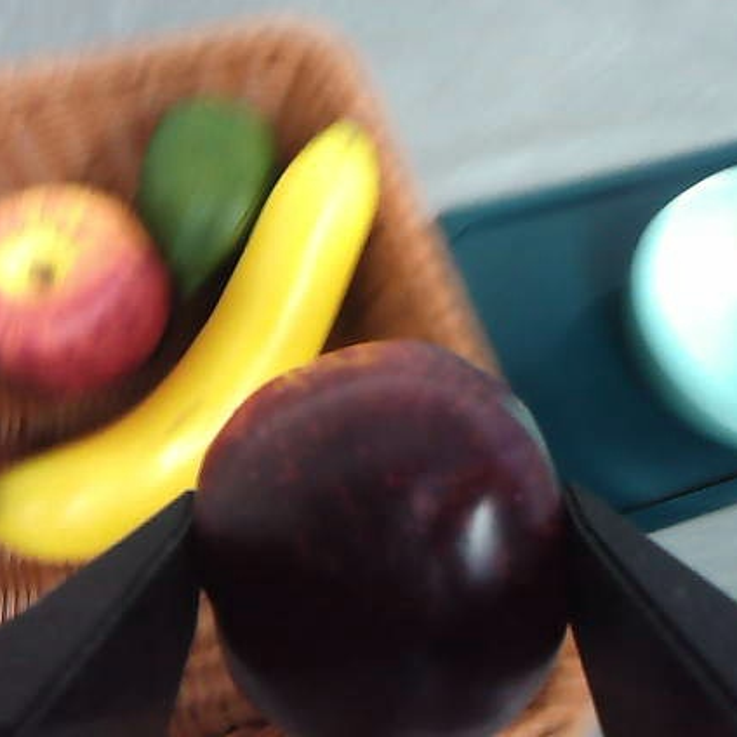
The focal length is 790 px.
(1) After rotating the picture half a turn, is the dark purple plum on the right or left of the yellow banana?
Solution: left
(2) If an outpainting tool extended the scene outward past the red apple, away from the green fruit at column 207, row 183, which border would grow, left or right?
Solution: left
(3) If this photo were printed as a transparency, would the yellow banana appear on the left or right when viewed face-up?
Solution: left
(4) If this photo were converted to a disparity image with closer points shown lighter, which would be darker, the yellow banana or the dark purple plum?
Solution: the yellow banana
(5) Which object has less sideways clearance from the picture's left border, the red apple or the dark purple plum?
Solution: the red apple
